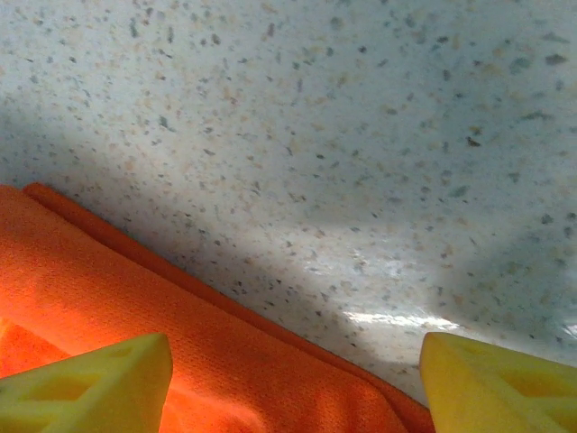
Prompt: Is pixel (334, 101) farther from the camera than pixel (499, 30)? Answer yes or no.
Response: Yes.

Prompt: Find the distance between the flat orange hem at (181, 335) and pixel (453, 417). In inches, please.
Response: 3.1 inches.

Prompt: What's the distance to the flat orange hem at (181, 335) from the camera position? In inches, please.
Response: 4.4 inches.

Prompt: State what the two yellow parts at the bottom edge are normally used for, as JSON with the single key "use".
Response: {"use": "gripping and holding objects"}

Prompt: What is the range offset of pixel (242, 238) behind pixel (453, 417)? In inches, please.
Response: 1.9 inches.

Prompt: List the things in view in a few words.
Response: orange cloth, speckled surface, two yellow gripper fingers

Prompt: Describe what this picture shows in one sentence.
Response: A folded orange cloth lies on a pale, speckled, shiny surface, with two yellow gripper fingers at the bottom edge.

